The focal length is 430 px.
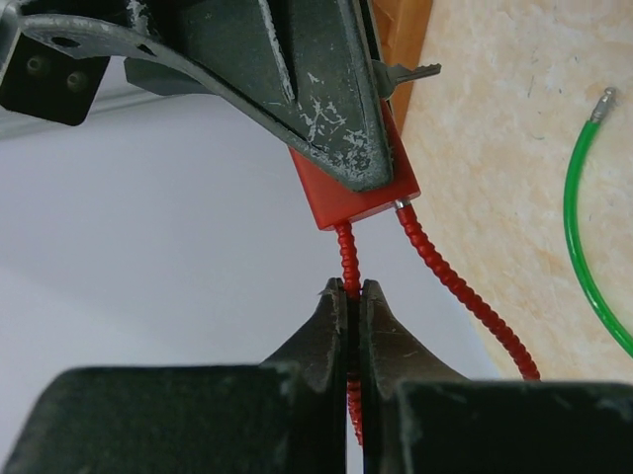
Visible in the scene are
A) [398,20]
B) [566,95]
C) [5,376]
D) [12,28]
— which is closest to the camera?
[12,28]

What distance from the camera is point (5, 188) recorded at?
0.772 metres

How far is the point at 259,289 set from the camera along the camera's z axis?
2.431ft

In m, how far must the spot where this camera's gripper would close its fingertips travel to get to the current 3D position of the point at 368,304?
0.033

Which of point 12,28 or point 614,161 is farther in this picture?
point 614,161

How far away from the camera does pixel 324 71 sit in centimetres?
11.7

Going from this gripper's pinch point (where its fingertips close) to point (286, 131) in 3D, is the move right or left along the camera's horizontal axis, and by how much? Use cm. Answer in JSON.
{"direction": "left", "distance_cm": 2.3}

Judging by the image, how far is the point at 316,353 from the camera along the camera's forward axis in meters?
0.085

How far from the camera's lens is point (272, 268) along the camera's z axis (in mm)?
756

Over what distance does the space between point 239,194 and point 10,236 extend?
1.223 feet

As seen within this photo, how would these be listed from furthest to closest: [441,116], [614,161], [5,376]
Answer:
[5,376] > [441,116] > [614,161]

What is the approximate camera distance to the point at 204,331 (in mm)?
711

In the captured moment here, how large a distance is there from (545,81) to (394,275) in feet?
1.413

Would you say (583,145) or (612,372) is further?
(612,372)

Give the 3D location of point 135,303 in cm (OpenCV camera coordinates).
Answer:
(-29.2, 10.8, 72.0)

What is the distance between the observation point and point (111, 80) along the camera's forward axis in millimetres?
789

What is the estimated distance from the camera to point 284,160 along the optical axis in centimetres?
83.5

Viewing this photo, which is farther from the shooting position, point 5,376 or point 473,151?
point 5,376

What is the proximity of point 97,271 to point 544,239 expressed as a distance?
67.9 cm

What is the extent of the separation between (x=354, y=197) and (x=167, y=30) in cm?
7.4

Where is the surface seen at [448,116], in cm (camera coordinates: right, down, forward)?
(18.8, -17.3, 59.3)

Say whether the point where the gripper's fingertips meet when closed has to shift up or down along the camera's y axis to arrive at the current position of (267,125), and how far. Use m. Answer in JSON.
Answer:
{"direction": "up", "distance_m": 0.051}

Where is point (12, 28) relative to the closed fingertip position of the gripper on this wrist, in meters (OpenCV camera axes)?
(-0.125, -0.096, 0.018)

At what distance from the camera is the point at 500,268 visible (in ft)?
1.923

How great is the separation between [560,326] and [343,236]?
0.492m

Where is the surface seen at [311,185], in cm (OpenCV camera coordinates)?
(-0.1, -1.6, 12.9)
